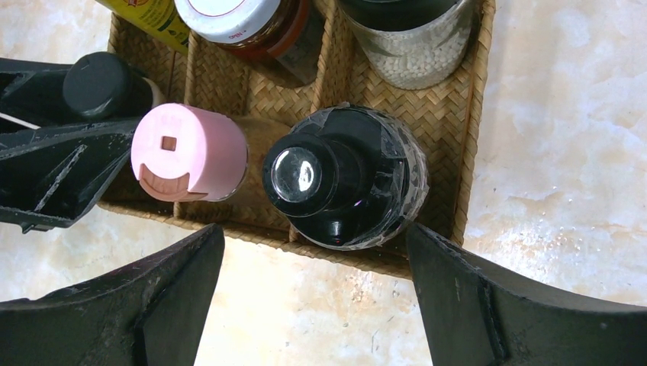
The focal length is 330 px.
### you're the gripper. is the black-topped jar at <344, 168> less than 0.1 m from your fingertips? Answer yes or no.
yes

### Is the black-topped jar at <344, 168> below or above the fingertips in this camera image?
above

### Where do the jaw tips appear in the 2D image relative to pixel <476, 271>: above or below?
above

